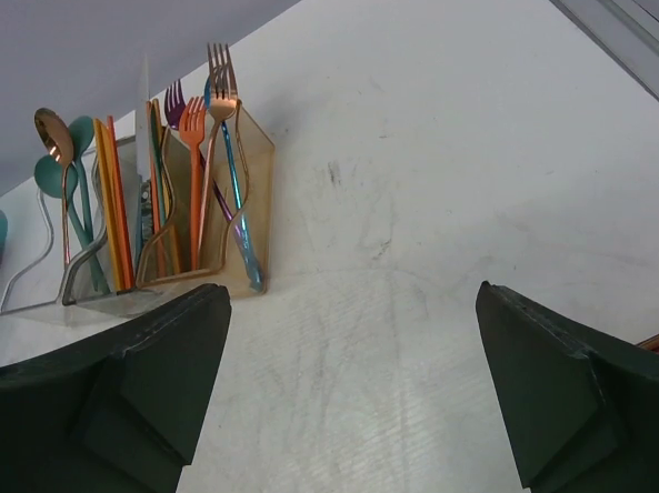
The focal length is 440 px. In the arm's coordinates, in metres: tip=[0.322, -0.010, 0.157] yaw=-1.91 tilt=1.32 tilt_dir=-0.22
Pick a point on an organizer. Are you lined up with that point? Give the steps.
Organizer: pixel (169, 267)
Going straight down, the gripper lands at: (447, 357)
Error right in the picture: about -0.223 m
Error up in the picture: about 0.083 m
Picture right, in the arm's axes = (cos(yaw), sin(yaw)) = (cos(-1.91), sin(-1.91)) = (-0.333, -0.943)
Picture up, in the arm's axes = (-sin(yaw), cos(yaw)) = (0.943, -0.333)
Move = error right * picture right + error up * picture up = -0.223 * (-0.333, -0.943) + 0.083 * (0.943, -0.333) = (0.153, 0.183) m
Target = tip + move = (0.322, -0.010) + (0.153, 0.183) = (0.475, 0.173) m
Length of the move = sqrt(0.153^2 + 0.183^2) = 0.239 m
Lined up (within 0.02 m)? 0.239 >= 0.02, so no
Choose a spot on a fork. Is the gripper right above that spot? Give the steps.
Fork: pixel (191, 123)
Going straight down, the gripper lands at: (447, 357)
Error right in the picture: about -0.190 m
Error up in the picture: about 0.198 m
Picture right, in the arm's axes = (cos(yaw), sin(yaw)) = (cos(-1.91), sin(-1.91)) = (-0.333, -0.943)
Picture up, in the arm's axes = (-sin(yaw), cos(yaw)) = (0.943, -0.333)
Move = error right * picture right + error up * picture up = -0.190 * (-0.333, -0.943) + 0.198 * (0.943, -0.333) = (0.250, 0.113) m
Target = tip + move = (0.322, -0.010) + (0.250, 0.113) = (0.572, 0.103) m
Length of the move = sqrt(0.250^2 + 0.113^2) = 0.274 m
Lined up (within 0.02 m)? 0.274 >= 0.02, so no
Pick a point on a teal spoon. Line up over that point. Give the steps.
Teal spoon: pixel (82, 126)
Going straight down, the gripper lands at: (447, 357)
Error right in the picture: about -0.321 m
Error up in the picture: about 0.227 m
Picture right, in the arm's axes = (cos(yaw), sin(yaw)) = (cos(-1.91), sin(-1.91)) = (-0.333, -0.943)
Picture up, in the arm's axes = (-sin(yaw), cos(yaw)) = (0.943, -0.333)
Move = error right * picture right + error up * picture up = -0.321 * (-0.333, -0.943) + 0.227 * (0.943, -0.333) = (0.321, 0.227) m
Target = tip + move = (0.322, -0.010) + (0.321, 0.227) = (0.643, 0.217) m
Length of the move = sqrt(0.321^2 + 0.227^2) = 0.393 m
Lined up to begin with (within 0.02 m)? 0.393 >= 0.02, so no
